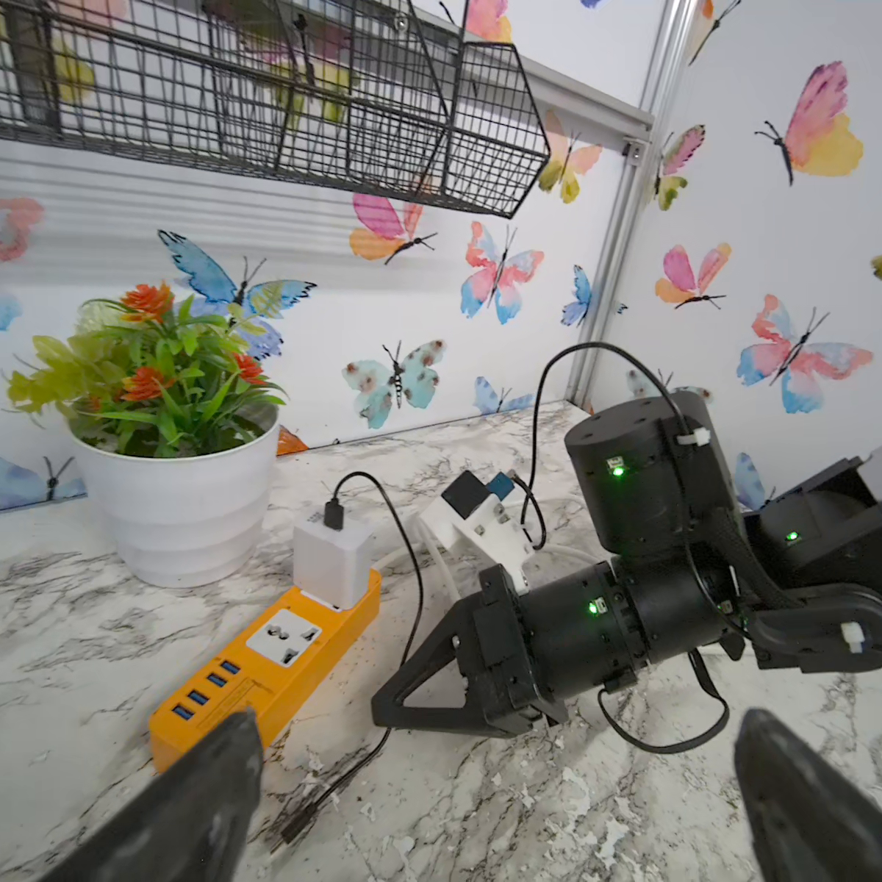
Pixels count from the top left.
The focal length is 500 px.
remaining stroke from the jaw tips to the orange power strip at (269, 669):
14.4 cm.
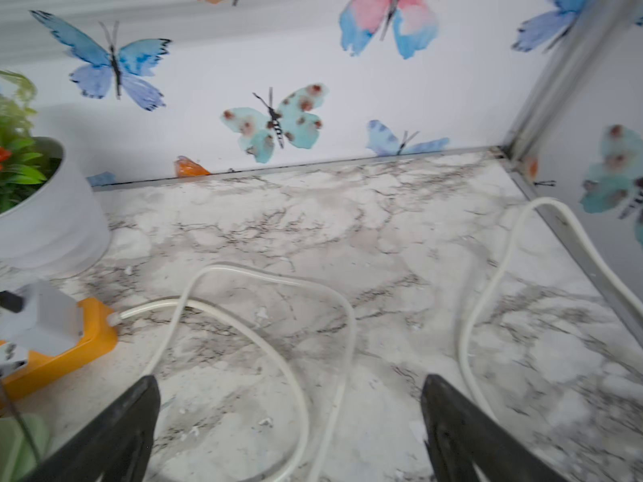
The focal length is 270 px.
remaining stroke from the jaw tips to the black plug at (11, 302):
10.4 cm.
